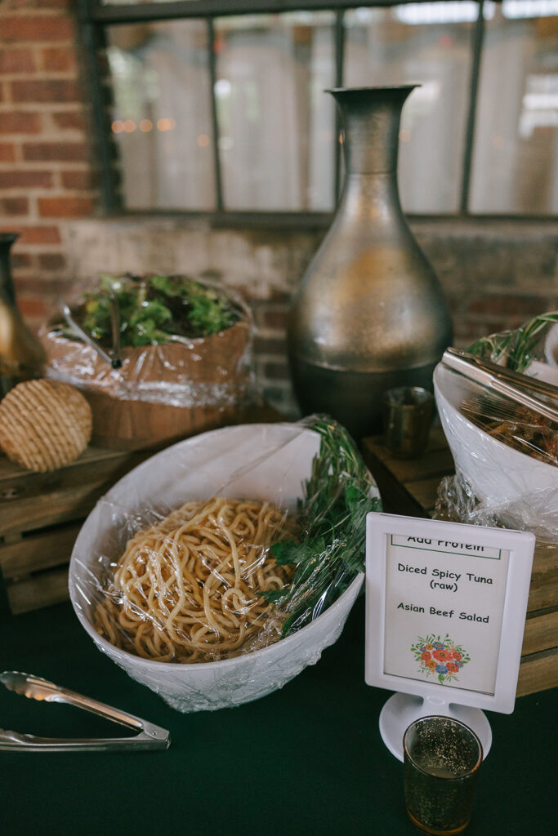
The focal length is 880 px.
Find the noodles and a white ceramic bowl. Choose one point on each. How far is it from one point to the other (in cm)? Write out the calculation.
Noodles: at (195, 582), depth: about 86.5 cm
White ceramic bowl: at (205, 479), depth: about 104.0 cm
Gap across the image: about 9.0 cm
Depth gap = 104.0 - 86.5 = 17.5 cm
Distance = sqrt(gap across the image^2 + depth gap^2) = sqrt(9.0^2 + 17.5^2) = 19.7 cm
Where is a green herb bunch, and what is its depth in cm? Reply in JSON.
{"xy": [326, 528], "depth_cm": 88.5}
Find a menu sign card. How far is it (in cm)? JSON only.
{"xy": [445, 607], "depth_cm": 77.1}
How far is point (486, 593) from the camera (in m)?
0.753
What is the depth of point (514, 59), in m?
1.433
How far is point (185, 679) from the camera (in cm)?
76.4
